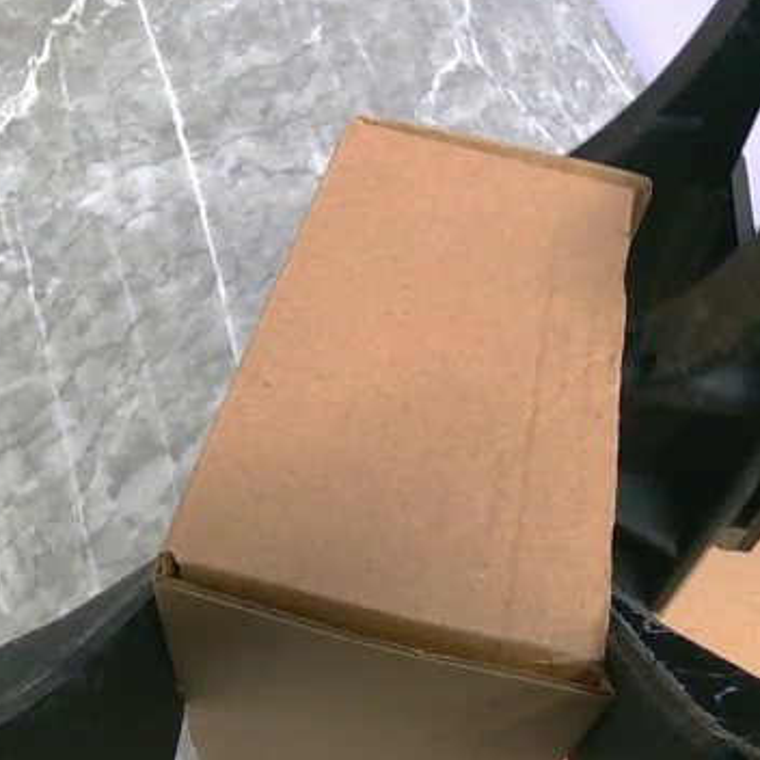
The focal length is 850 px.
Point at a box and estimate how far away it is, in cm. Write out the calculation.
Pixel: (383, 577)
Opposite edges: (207, 444), (609, 528)
Size in the image = √((609 − 207)² + (528 − 444)²) = 411 px
True size ≈ 5.7 cm
Depth = focal length × true size / size in the image = 850 × 5.7 / 411 = 11.8 cm
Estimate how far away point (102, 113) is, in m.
0.335
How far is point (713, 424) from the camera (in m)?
0.153
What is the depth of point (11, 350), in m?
0.286
